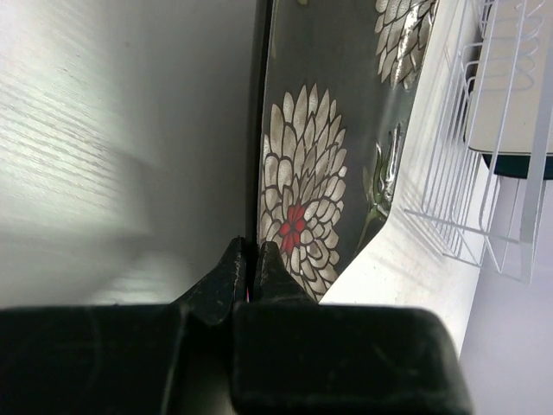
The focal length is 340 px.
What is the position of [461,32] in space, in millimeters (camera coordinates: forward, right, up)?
(427, 244, 227)

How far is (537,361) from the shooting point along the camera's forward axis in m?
0.845

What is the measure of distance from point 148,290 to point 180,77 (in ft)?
0.302

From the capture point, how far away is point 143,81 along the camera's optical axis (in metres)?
0.130

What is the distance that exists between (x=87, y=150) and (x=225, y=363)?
0.098 meters

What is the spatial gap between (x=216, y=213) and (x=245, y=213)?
2.1 cm

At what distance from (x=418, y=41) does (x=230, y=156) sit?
0.156 m

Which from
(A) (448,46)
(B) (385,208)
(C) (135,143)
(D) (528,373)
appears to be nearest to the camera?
(C) (135,143)

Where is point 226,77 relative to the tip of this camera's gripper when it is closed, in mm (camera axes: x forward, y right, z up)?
(10, -15, 80)

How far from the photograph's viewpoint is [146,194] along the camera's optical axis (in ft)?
0.458

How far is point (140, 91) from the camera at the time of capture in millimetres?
130

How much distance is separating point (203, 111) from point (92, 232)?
0.230 ft

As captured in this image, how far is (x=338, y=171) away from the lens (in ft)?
0.646

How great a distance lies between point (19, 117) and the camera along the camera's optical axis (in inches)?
4.07

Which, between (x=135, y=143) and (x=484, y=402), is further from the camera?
(x=484, y=402)

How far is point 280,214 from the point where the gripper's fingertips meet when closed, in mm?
18

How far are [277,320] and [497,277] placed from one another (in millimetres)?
1125

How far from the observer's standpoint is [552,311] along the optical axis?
85.8cm

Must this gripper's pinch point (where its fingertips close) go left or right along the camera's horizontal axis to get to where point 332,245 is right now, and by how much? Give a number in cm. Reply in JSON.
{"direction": "right", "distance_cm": 4.4}

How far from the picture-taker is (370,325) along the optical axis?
3.3 centimetres

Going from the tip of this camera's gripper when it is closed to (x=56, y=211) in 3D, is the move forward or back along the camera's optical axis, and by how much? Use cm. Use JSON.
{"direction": "back", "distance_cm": 3.4}

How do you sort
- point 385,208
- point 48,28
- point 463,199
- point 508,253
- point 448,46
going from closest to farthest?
point 48,28
point 385,208
point 448,46
point 463,199
point 508,253

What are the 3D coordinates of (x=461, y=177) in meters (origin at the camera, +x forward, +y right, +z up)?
(0.568, 0.324, 0.056)

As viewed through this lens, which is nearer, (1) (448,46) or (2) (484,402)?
(1) (448,46)

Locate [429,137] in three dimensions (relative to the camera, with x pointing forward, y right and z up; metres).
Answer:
(0.402, 0.191, 0.087)

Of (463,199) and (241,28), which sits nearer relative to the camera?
(241,28)

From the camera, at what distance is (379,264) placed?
0.349 meters
